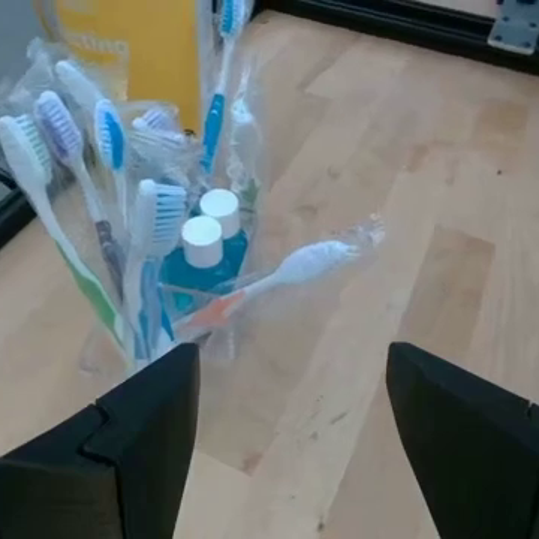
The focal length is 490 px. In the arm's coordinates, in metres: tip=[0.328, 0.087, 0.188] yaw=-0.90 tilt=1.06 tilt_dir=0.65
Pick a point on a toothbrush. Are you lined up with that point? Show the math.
Toothbrush: at (65, 135)
Where the gripper would land if it went straight down: below the image
Error right in the image: about -0.088 m
Error up in the image: about 0.125 m
Image right, in the arm's axes = (cos(yaw), sin(yaw)) = (cos(-0.90), sin(-0.90)) = (0.622, -0.783)
Image up, in the arm's axes = (-sin(yaw), cos(yaw)) = (0.783, 0.622)
Move = error right * image right + error up * image up = -0.088 * (0.622, -0.783) + 0.125 * (0.783, 0.622) = (0.043, 0.147) m
New position = tip + move = (0.328, 0.087) + (0.043, 0.147) = (0.371, 0.234) m
Distance to move = sqrt(0.043^2 + 0.147^2) = 0.153 m
Lined up (within 0.02 m)? 0.153 >= 0.02, so no
